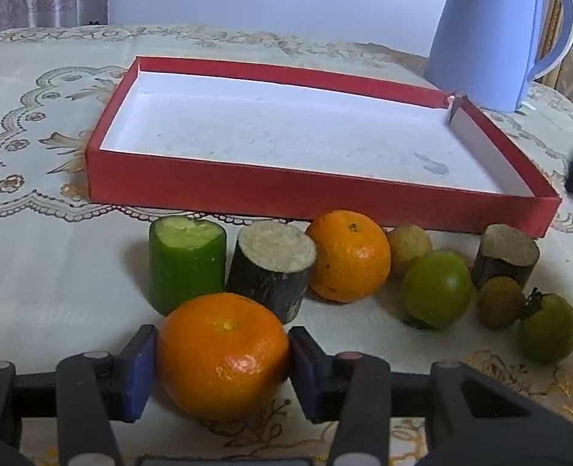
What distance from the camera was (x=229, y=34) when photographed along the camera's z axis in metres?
0.630

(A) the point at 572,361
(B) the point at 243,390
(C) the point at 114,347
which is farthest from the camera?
(A) the point at 572,361

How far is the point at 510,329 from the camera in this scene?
216 mm

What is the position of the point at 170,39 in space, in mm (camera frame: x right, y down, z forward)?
(-148, -258, 548)

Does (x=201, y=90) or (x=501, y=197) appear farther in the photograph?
(x=201, y=90)

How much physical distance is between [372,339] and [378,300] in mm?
27

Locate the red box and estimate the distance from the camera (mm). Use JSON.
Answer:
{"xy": [323, 196], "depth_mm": 253}

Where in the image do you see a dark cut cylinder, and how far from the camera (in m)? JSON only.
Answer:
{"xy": [272, 275], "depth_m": 0.177}

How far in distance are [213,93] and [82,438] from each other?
1.197 ft

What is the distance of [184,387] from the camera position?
128 mm

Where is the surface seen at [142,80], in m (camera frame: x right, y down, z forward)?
(-0.125, -0.136, 0.372)

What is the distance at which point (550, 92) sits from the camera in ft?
2.700

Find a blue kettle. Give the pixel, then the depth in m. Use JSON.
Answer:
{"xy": [490, 23], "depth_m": 0.520}

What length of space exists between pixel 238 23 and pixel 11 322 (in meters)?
1.199

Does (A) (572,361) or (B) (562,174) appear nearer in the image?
(A) (572,361)

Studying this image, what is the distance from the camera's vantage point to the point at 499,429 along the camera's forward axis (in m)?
0.068

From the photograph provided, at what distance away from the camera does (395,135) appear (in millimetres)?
394

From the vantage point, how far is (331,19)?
1.133 metres

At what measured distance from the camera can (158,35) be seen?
559 mm

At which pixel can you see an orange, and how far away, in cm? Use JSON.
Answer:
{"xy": [224, 354], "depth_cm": 12.9}

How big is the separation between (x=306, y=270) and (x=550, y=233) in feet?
0.798
